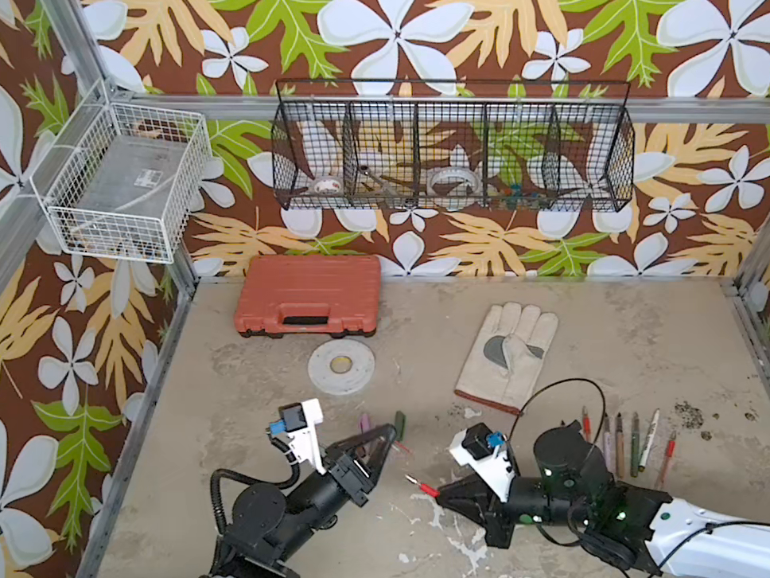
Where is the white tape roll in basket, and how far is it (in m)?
(458, 184), 1.092 m
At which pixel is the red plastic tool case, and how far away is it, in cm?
(336, 295), 116.1 cm
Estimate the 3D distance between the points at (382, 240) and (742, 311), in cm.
76.2
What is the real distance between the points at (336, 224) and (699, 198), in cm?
70.2
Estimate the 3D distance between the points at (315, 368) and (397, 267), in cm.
29.8
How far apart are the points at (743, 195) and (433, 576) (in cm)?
89.5
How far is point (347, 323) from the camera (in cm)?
109.7
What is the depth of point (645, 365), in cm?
109.5
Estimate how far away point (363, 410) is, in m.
1.03
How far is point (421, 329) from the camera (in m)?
1.15
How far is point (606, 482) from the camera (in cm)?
63.5
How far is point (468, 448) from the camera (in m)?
0.67
